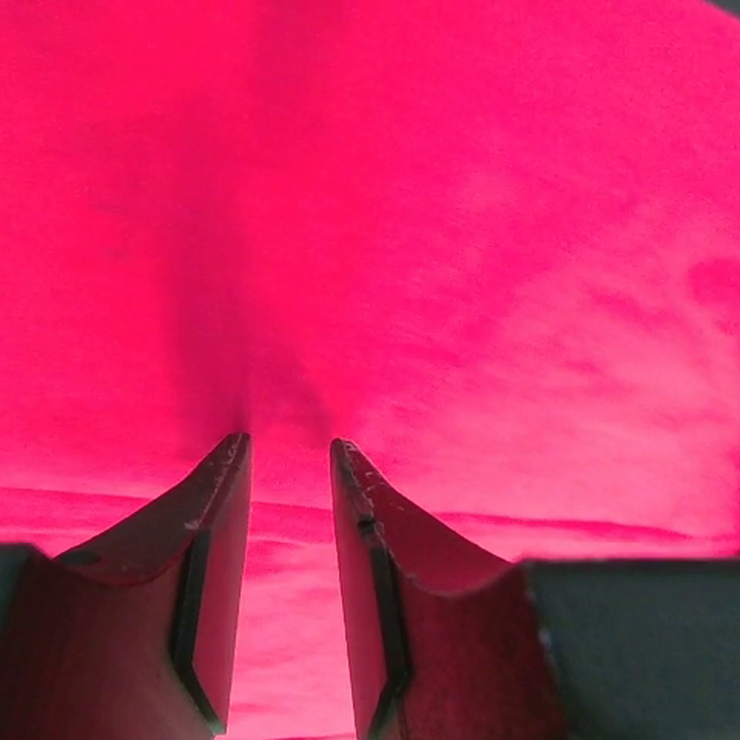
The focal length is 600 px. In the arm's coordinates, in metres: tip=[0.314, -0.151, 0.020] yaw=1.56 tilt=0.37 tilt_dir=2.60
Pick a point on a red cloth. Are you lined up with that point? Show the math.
Red cloth: at (472, 239)
Going straight down, the gripper lands at: (285, 434)
Error right in the picture ≈ 0.042 m
Error up in the picture ≈ 0.050 m
Picture right, in the arm's axes = (cos(yaw), sin(yaw)) = (cos(1.56), sin(1.56)) = (0.011, 1.000)
Picture up, in the arm's axes = (-sin(yaw), cos(yaw)) = (-1.000, 0.011)
Move = error right × picture right + error up × picture up = 0.042 × (0.011, 1.000) + 0.050 × (-1.000, 0.011) = (-0.050, 0.043) m
Goal = tip + move = (0.314, -0.151) + (-0.050, 0.043) = (0.264, -0.108) m
Distance to move = √((-0.050)² + 0.043²) = 0.066 m
Lined up (within 0.02 m)? 0.066 ≥ 0.02, so no
